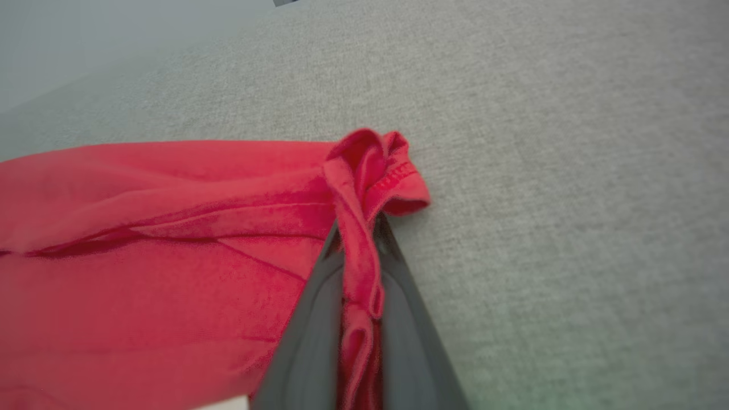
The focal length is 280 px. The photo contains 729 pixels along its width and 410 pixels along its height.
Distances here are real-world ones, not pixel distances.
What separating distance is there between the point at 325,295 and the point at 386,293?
0.050 ft

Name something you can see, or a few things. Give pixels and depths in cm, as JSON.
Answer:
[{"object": "red cloth", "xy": [143, 228], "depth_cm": 10.2}]

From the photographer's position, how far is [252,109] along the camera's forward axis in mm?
149

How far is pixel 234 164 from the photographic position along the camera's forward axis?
11.5cm

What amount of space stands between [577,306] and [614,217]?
31 mm

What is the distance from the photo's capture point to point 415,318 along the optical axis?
6.2 cm

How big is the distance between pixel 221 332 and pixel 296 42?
0.180 meters

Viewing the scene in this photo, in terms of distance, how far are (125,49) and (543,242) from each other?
2.653ft

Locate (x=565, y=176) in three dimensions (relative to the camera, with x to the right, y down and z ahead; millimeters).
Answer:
(68, -8, 92)

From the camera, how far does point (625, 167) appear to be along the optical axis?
0.089m

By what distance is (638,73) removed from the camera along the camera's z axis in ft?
0.359

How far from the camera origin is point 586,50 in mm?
123

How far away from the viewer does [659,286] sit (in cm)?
7.1

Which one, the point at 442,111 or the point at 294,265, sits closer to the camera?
the point at 294,265

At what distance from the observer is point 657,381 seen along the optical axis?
0.061 metres

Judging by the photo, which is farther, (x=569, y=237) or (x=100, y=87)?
(x=100, y=87)

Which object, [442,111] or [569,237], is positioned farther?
[442,111]

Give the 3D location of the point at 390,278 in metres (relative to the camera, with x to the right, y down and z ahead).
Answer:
(0.007, 0.020, 0.072)
